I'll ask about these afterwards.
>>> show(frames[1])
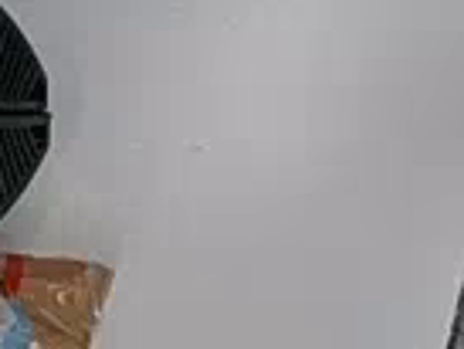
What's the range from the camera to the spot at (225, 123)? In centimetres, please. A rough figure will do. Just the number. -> 28
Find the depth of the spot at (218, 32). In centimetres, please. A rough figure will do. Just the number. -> 28
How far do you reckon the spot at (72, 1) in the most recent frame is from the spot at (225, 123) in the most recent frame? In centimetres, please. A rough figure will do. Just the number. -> 7
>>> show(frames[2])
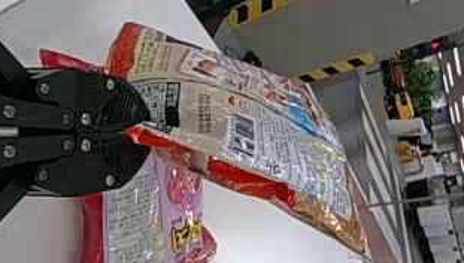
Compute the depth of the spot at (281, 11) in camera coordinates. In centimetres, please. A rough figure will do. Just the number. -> 215
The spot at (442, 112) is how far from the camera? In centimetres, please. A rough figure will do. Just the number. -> 983
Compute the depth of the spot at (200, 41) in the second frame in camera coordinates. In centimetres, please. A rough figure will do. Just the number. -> 55
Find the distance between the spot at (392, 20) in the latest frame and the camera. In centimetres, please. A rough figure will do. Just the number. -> 197
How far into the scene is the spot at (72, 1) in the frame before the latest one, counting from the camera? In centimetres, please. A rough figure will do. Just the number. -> 24
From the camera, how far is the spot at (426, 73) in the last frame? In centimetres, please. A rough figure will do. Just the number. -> 889
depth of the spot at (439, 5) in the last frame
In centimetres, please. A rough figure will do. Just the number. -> 185
